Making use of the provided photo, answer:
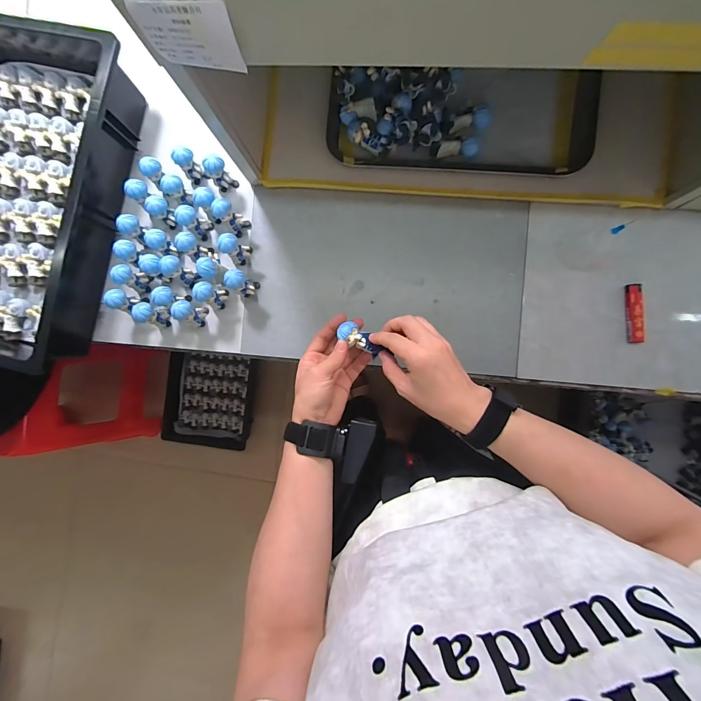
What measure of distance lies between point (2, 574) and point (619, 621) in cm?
207.1

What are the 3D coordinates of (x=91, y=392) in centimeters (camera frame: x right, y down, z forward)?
(-101.6, 16.4, 132.5)

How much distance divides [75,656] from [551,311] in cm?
215.8

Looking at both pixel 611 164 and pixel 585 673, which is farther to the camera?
pixel 611 164

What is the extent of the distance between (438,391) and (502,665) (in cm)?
19.1

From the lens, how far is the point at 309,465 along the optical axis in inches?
13.91

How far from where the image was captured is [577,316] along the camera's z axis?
1.529ft

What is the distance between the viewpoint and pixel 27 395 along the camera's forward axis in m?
0.814

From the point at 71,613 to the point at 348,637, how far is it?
1893 mm

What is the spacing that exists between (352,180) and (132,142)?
0.335 m

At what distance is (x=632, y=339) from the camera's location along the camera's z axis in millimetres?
454

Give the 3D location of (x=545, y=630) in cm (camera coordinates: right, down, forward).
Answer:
(11.2, 16.1, 19.4)

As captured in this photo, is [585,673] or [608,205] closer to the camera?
[585,673]

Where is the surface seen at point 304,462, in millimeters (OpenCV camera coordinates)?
(-48, 116, 353)

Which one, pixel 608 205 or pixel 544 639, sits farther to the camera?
pixel 608 205

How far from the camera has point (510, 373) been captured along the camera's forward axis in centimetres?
47.4

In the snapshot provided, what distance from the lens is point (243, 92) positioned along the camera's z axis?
1.630 ft

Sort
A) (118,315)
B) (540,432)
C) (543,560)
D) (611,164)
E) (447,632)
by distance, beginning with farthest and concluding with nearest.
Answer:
1. (118,315)
2. (611,164)
3. (540,432)
4. (543,560)
5. (447,632)

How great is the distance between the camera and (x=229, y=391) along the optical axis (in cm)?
125.3

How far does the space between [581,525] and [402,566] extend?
13.4cm

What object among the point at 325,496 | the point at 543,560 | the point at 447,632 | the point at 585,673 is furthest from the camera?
the point at 325,496

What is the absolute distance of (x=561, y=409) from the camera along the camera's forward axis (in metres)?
0.814

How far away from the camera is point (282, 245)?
19.65 inches
